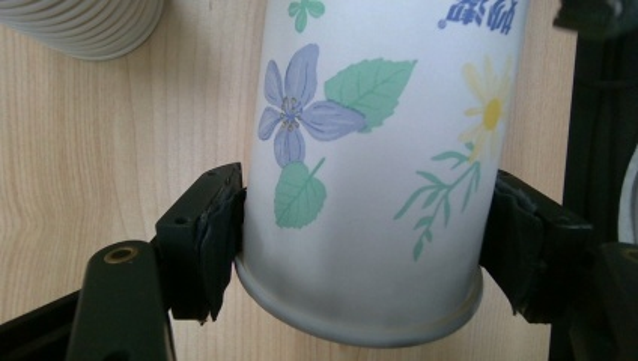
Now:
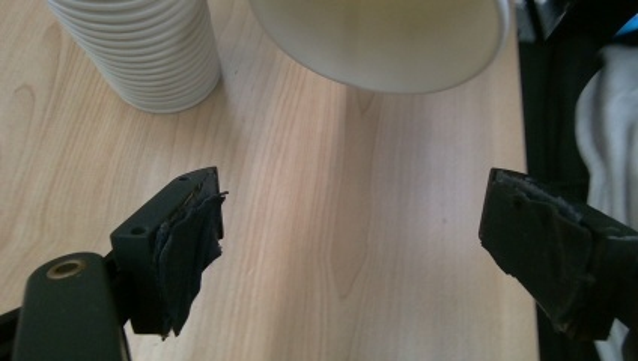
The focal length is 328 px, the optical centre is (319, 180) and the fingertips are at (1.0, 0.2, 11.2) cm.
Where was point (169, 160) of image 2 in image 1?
[131, 120]
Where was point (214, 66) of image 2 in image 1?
out of view
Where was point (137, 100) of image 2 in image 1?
[71, 50]
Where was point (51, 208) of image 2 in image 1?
[22, 192]
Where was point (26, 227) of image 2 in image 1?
[4, 215]
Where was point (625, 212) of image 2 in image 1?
out of view
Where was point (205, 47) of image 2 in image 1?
out of view
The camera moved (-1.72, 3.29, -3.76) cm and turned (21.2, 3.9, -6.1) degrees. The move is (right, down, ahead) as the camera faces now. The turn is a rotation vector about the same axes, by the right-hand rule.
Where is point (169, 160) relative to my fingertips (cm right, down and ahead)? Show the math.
In image 1: (131, 120)
Lens distortion: small
Corrected for the turn = (131, 120) rotated by (-21.2, -3.9, 6.1) degrees = (103, 221)
Parallax in x = 103 - 169 = -66 px
Pixels from centre = 103 - 319 = -216 px
Depth = (focal length * move right - pixels from centre * move ahead) / parallax = (328 * (-1.72) - (-216) * (-3.76)) / (-66) = (-564.16 - 812.16) / (-66) = -1376.32 / (-66) = 20.9 cm
Right of the camera = (x - centre x) * depth / focal length = (169 - 319) * 20.9 / 328 = -9.6 cm
Down from the camera = (y - centre y) * depth / focal length = (160 - 180) * 20.9 / 328 = -1.3 cm
Offset = (right, down, depth) - fingertips = (-9.6, -1.3, 20.9) - (1.0, 0.2, 11.2) = (-10.6, -1.5, 9.7) cm
Would closing now pinch that exact spot? no
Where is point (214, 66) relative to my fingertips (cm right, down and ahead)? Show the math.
In image 1: out of view, so can't triangulate
Estimated depth ~ 21.6 cm
Right of the camera = (x - centre x) * depth / focal length = (214 - 319) * 21.6 / 328 = -6.9 cm
Down from the camera = (y - centre y) * depth / focal length = (66 - 180) * 21.6 / 328 = -7.5 cm
Offset = (right, down, depth) - fingertips = (-6.9, -7.5, 21.6) - (1.0, 0.2, 11.2) = (-7.9, -7.7, 10.4) cm
Would closing now pinch that exact spot? no
